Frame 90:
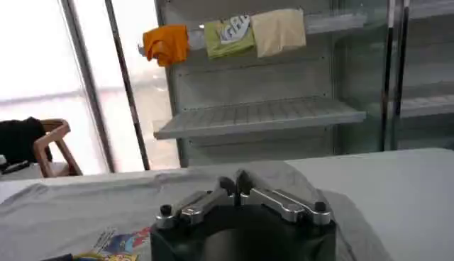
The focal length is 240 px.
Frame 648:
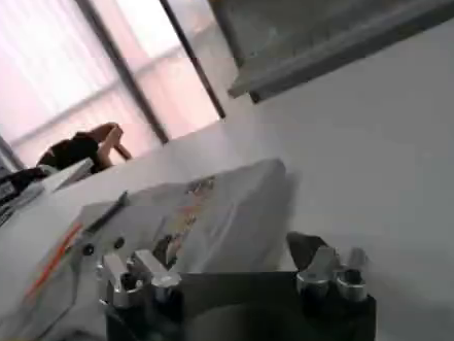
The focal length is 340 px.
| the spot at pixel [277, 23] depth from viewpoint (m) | 1.38 |
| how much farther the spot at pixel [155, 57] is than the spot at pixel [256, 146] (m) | 1.36 |
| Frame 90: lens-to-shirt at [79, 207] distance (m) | 0.39 |
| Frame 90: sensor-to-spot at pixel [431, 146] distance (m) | 1.30 |
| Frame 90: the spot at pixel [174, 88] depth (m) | 1.36 |
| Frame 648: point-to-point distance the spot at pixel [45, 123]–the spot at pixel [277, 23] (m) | 1.68 |
